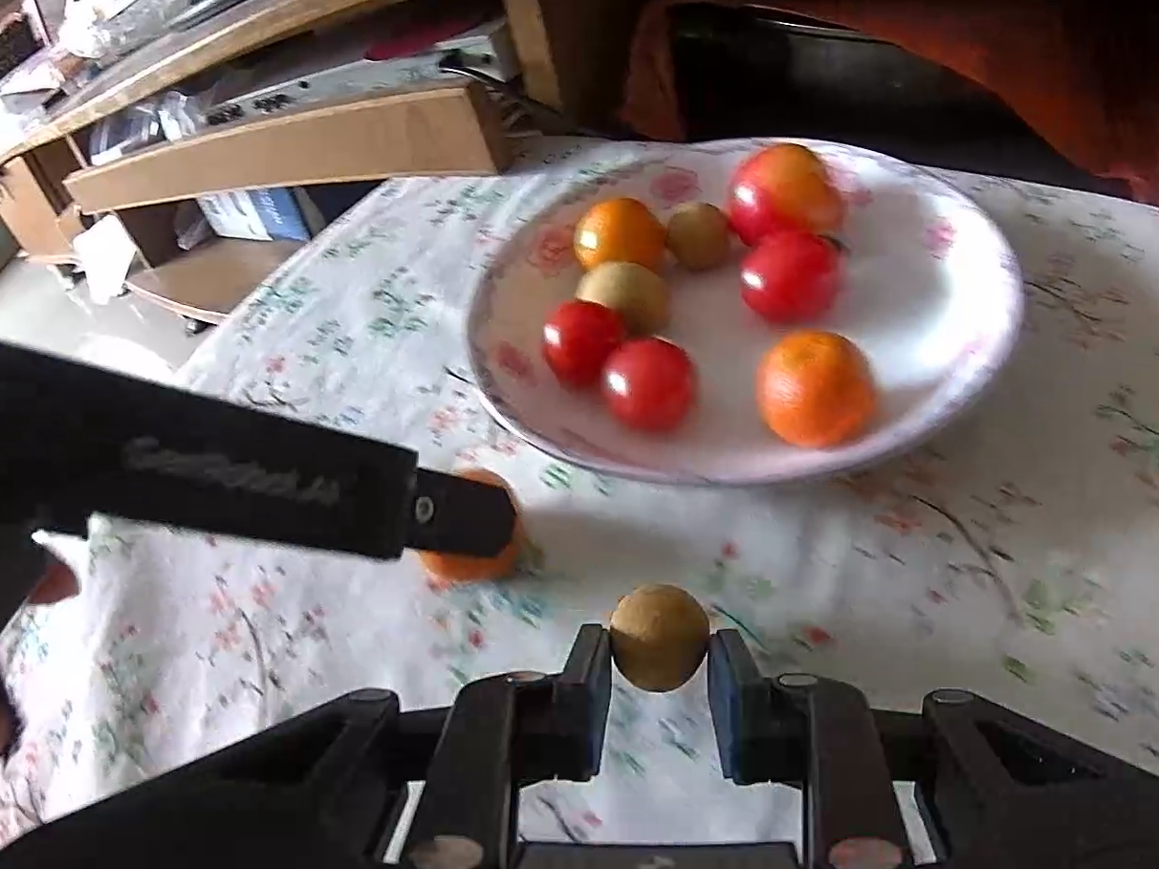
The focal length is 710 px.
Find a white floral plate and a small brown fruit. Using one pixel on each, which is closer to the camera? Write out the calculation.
White floral plate: pixel (965, 237), depth ≈ 22.3 cm
Small brown fruit: pixel (659, 639), depth ≈ 14.0 cm
Depths: 14.0 < 22.3
Closer: small brown fruit
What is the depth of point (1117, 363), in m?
0.206
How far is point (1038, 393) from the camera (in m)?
0.207
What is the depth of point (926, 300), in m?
0.227
